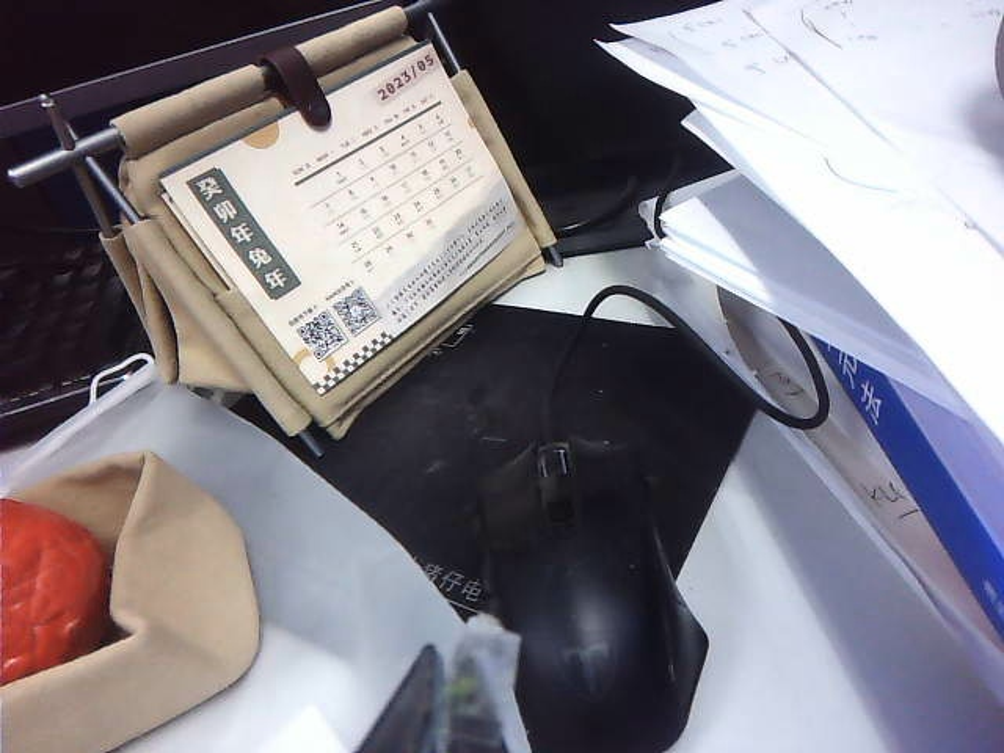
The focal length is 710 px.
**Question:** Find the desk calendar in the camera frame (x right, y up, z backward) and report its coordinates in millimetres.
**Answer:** (-78, 70, -339)

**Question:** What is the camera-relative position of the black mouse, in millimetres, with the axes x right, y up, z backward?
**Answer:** (19, -56, -206)

